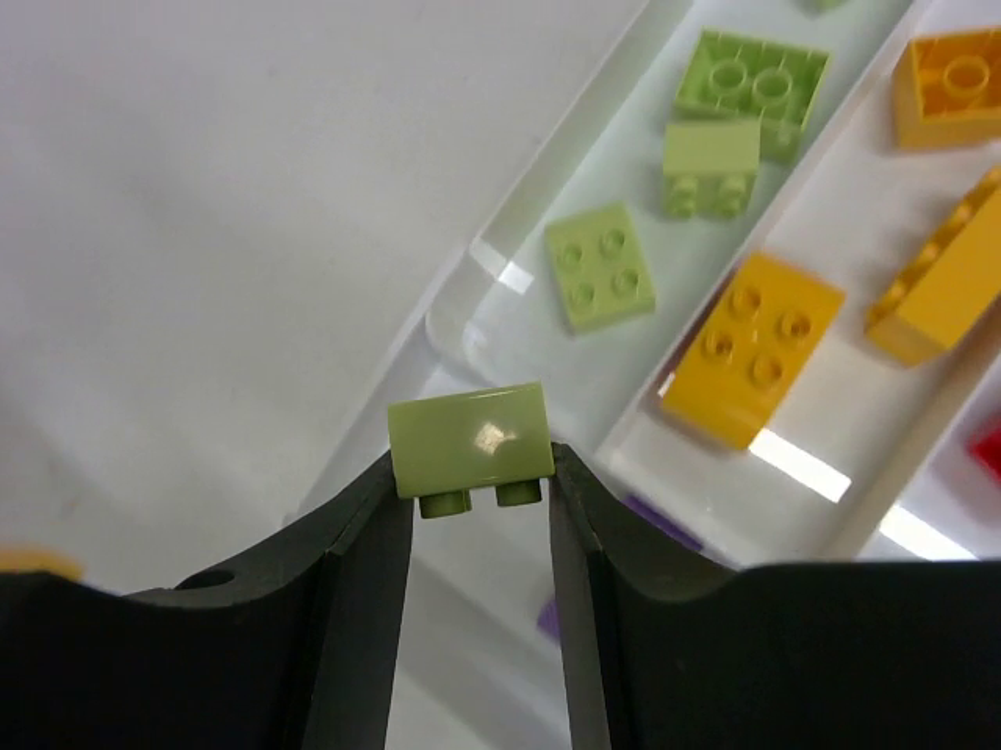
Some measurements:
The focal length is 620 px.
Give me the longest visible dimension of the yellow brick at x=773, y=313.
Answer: 2.3 inches
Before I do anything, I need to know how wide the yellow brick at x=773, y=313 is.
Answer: 1.2 inches
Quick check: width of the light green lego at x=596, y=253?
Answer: 1.3 inches
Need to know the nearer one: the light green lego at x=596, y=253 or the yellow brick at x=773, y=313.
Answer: the yellow brick
